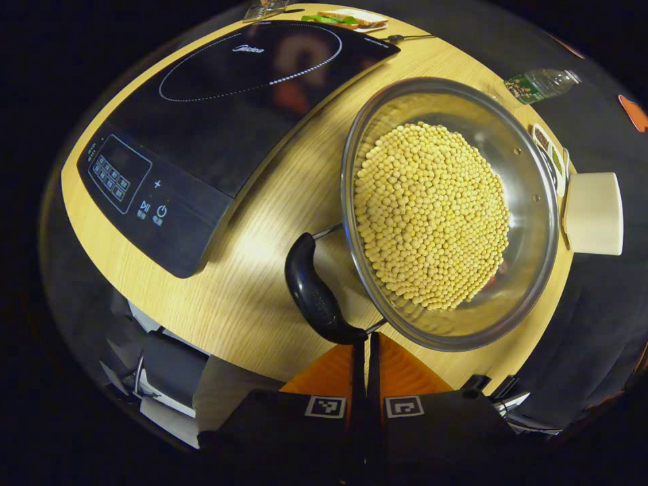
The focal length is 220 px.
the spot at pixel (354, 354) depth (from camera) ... 10.7 centimeters
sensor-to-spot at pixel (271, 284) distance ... 17.5 centimeters
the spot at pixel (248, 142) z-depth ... 12.2 centimeters
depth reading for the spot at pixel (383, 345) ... 11.5 centimeters
